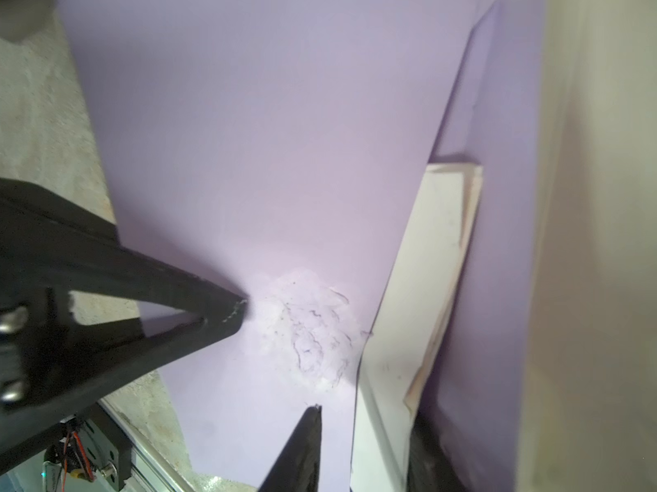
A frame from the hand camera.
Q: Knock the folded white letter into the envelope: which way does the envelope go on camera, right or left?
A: left
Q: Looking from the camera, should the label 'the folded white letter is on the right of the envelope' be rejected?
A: no
